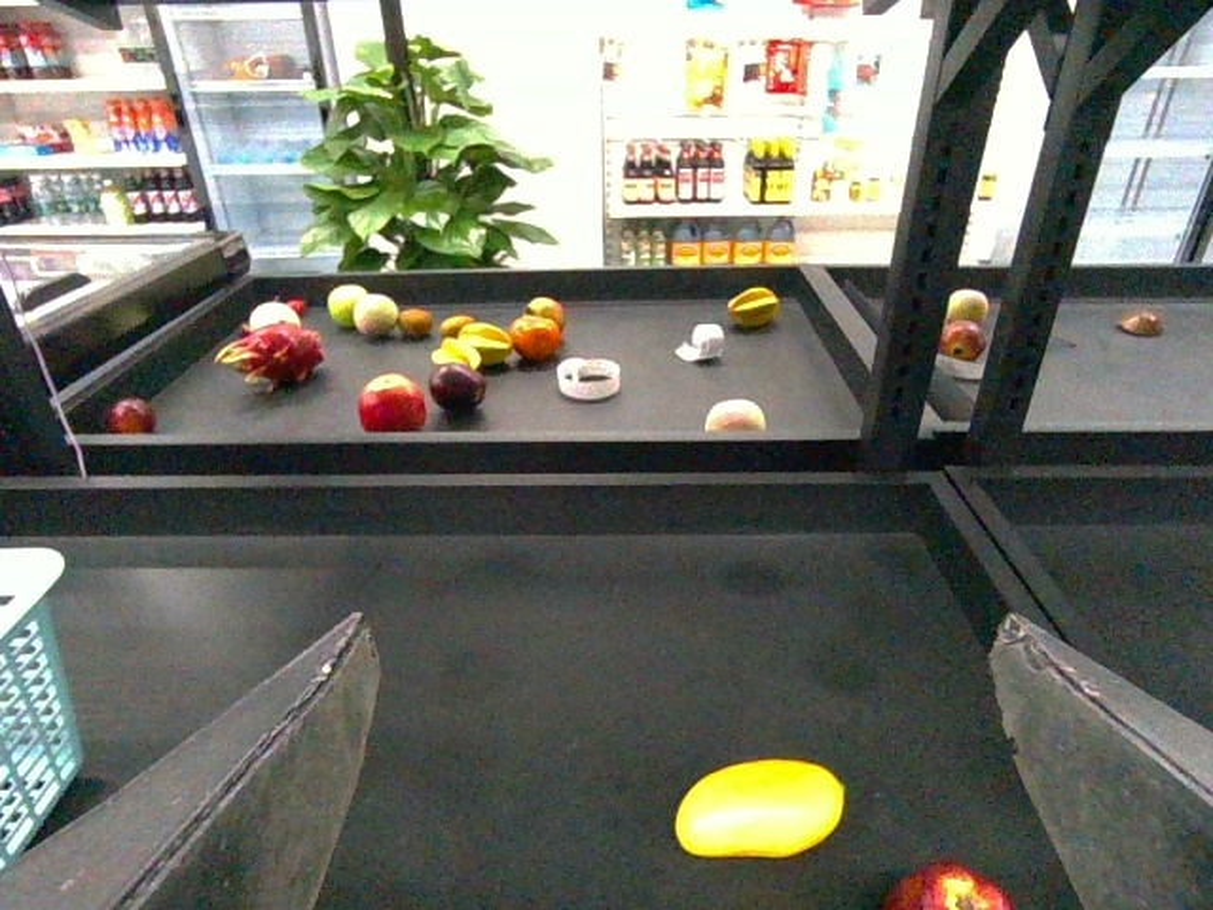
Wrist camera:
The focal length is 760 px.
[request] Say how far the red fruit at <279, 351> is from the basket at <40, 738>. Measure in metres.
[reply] 0.829 m
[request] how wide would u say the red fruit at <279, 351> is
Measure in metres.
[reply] 0.099 m
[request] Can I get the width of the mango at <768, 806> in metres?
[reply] 0.064 m
